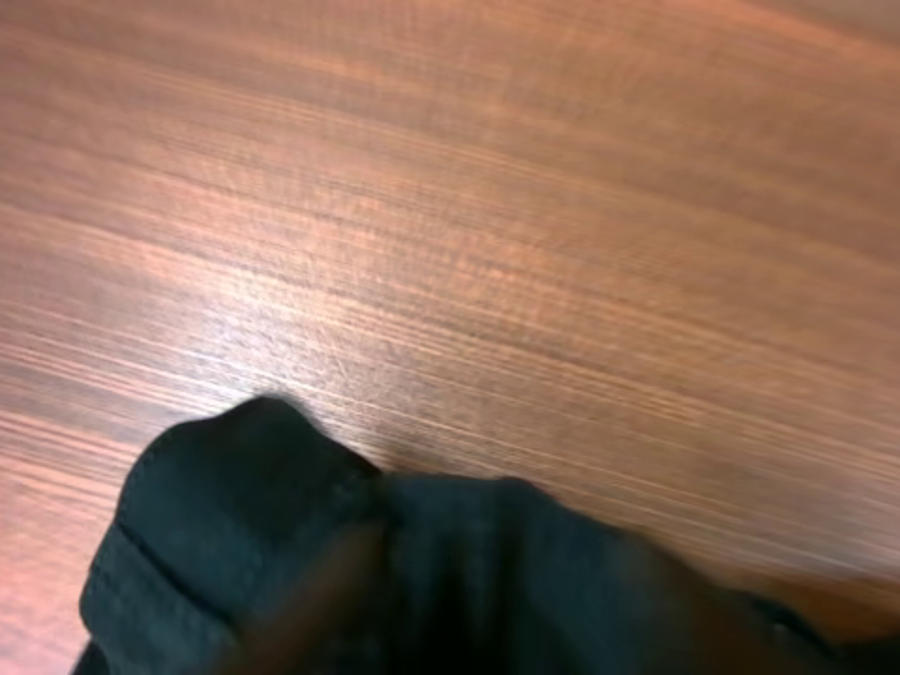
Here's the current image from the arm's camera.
Prompt: Which direction, left or right, aligns the end effector with the black cloth near x=225, y=518?
Response: left

Prompt: Camera distance of the black cloth near x=225, y=518, in cm?
Response: 15.5

